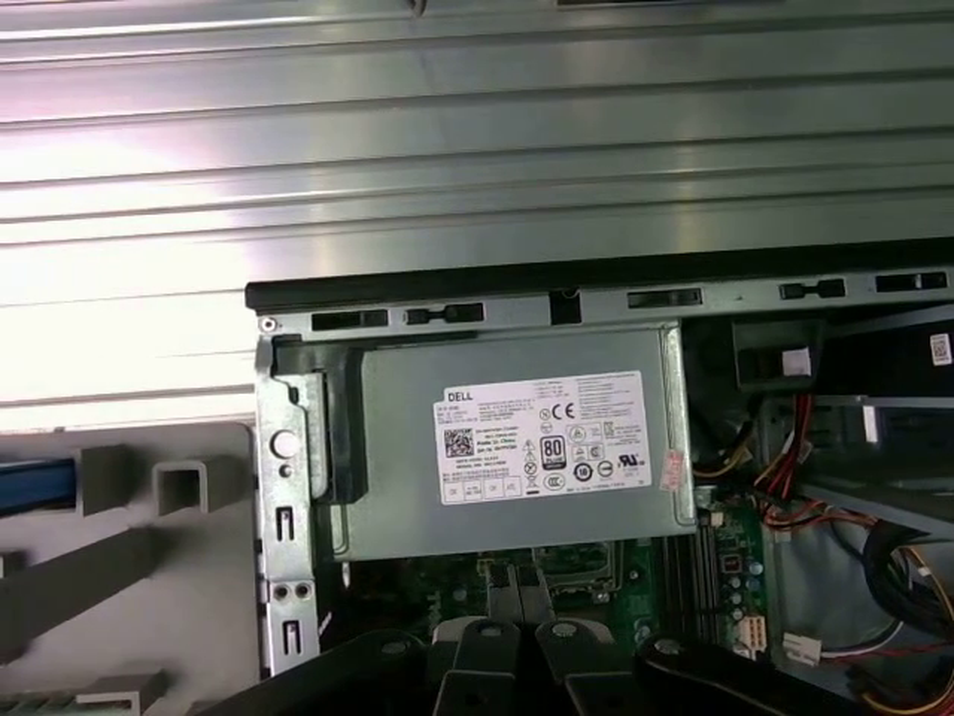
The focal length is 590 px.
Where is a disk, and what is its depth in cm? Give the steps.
Pixel: (33, 485)
Opposite edges: (35, 461), (39, 508)
Span in pixels = √((39 - 35)² + (508 - 461)²) = 47 px
Actual span ≈ 2.5 cm
Depth = focal length × actual span / span in pixels = 590 × 2.5 / 47 = 31.4 cm
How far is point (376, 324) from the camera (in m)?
0.207
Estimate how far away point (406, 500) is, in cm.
21.4
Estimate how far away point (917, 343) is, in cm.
24.6
